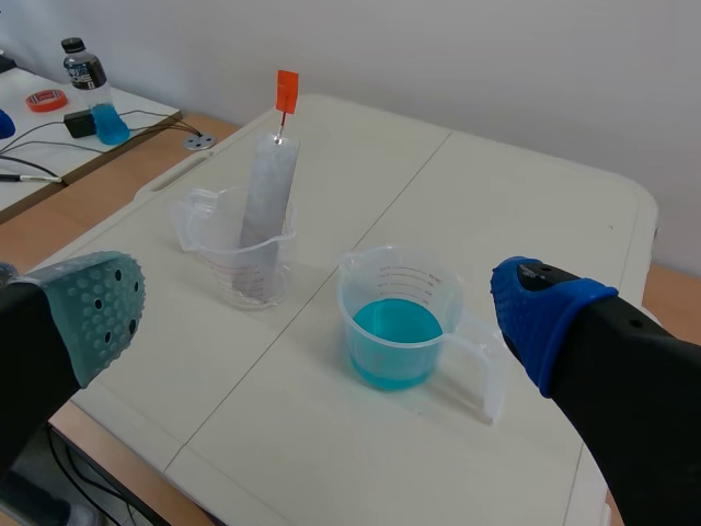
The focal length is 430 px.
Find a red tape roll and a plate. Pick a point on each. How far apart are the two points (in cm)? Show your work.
Red tape roll: at (46, 101), depth ≈ 112.8 cm
Plate: at (267, 197), depth ≈ 39.0 cm
Offset across the image ≈ 83.3 cm
Depth offset = 112.8 - 39.0 = 73.8 cm
Total distance = √(offset across the image² + depth offset²) = √(83.3² + 73.8²) = 111.3 cm
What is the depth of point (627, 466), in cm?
7.2
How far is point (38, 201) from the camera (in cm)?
88.0
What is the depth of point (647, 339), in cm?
7.0
